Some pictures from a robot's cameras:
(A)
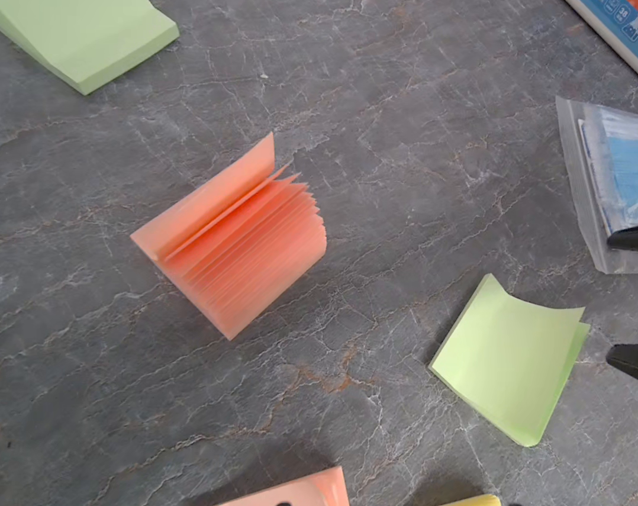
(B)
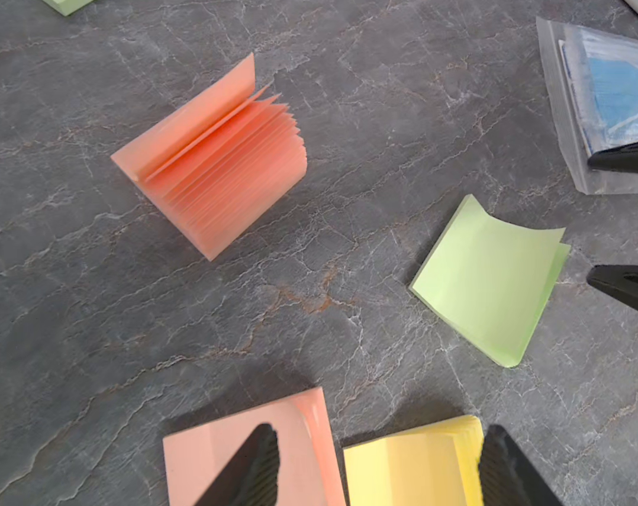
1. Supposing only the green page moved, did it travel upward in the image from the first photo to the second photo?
yes
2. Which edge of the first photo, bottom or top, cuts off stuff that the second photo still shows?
bottom
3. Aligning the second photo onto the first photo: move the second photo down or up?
down
